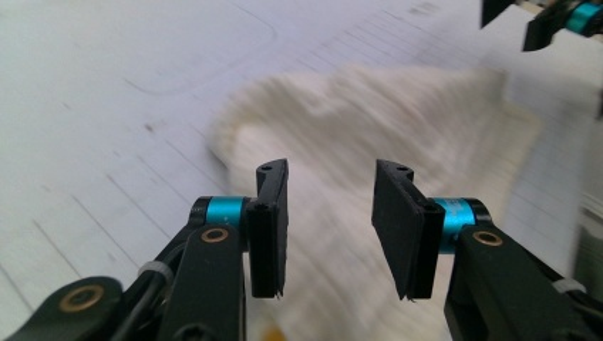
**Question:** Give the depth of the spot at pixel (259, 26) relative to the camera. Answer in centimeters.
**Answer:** 29.9 centimeters

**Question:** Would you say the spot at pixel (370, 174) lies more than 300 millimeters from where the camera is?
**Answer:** No

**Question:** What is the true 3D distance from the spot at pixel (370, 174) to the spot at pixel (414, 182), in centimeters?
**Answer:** 3.2 centimeters

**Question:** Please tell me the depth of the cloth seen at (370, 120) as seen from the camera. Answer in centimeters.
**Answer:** 20.6 centimeters

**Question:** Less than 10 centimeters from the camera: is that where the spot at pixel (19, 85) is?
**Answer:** No

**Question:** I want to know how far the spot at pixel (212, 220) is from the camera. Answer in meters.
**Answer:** 0.080 meters

